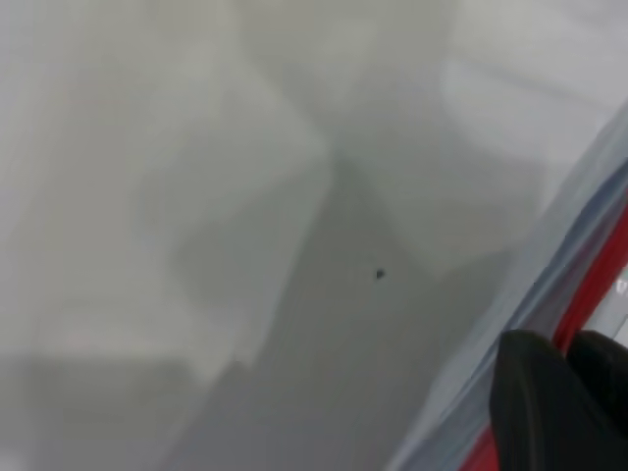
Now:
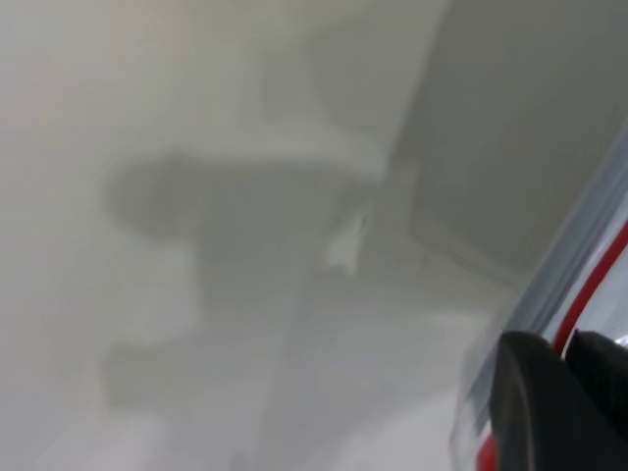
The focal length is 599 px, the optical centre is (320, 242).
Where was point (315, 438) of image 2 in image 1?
out of view
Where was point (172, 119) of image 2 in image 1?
out of view
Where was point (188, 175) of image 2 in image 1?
out of view
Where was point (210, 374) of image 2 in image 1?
out of view
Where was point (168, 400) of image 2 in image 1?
out of view
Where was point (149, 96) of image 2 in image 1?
out of view
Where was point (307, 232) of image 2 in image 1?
out of view
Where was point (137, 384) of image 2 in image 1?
out of view
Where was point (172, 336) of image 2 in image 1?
out of view
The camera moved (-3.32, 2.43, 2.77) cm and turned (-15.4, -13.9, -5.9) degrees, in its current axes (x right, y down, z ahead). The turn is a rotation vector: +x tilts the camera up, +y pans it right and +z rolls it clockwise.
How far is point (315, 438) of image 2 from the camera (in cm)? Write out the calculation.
Match in image 1: out of view, so can't triangulate
Depth ≈ 24.3 cm
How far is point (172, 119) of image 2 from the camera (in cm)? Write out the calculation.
Match in image 1: out of view, so can't triangulate
Depth ≈ 22.5 cm
